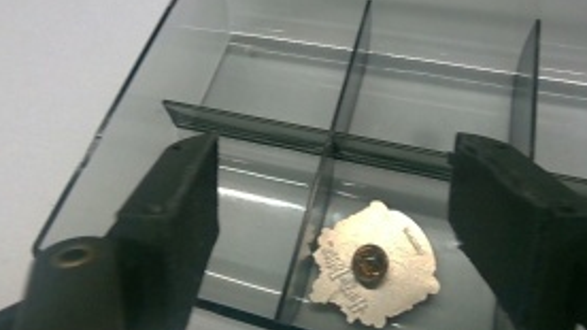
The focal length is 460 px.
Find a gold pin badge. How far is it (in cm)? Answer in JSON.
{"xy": [373, 262], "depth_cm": 14.0}
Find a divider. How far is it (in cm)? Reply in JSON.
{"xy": [328, 152], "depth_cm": 15.1}
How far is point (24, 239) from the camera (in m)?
0.167
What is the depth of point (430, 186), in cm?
15.6
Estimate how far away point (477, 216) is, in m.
0.087
